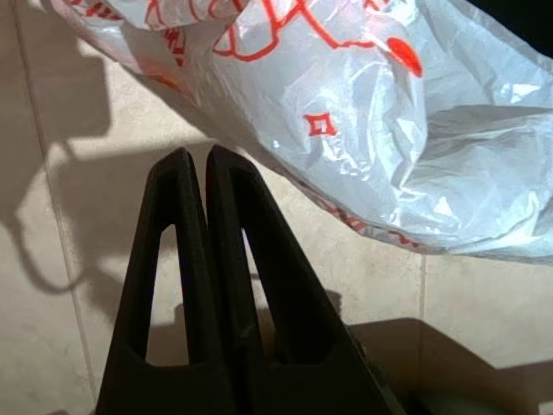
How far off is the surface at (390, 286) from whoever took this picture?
It's roughly 0.614 meters from the lens.
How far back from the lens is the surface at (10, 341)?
It's 0.536 meters away.
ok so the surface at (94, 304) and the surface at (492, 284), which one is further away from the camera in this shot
That's the surface at (492, 284).
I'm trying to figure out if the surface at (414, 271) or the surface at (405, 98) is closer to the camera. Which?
The surface at (405, 98) is nearer the lens.
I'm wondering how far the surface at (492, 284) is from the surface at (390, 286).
roughly 0.097 meters
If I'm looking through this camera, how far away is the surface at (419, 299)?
It's roughly 0.629 meters from the lens.
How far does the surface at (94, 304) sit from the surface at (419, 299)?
Around 0.293 meters.
